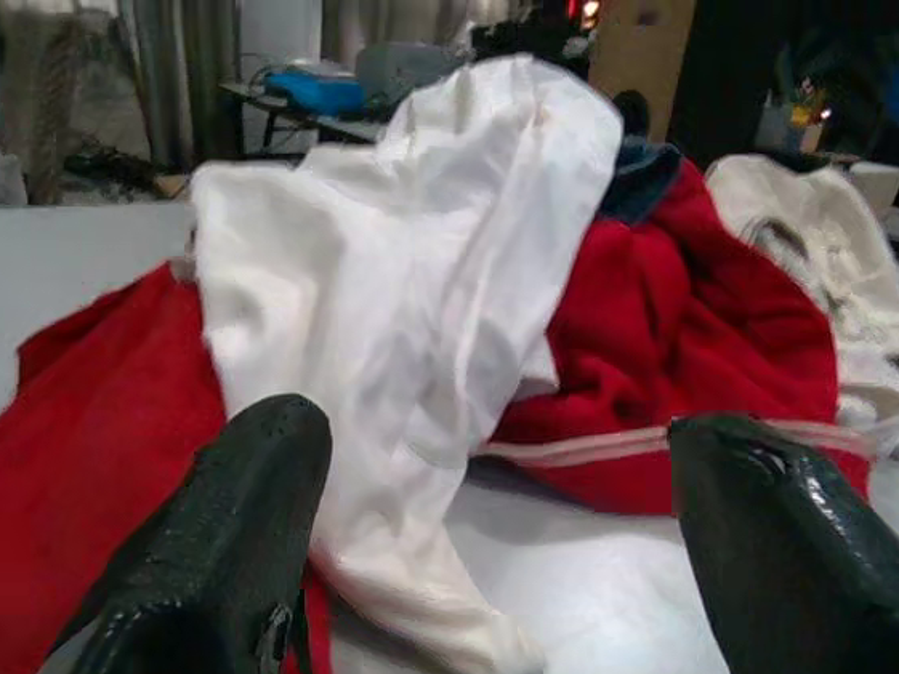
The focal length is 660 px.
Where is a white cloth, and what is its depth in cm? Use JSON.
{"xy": [382, 280], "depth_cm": 26.5}
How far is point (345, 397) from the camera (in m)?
0.227
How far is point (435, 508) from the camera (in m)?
0.248
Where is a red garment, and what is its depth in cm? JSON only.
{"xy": [677, 320], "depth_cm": 36.1}
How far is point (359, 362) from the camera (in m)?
0.236
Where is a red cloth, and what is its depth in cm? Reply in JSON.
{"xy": [104, 425], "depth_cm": 22.5}
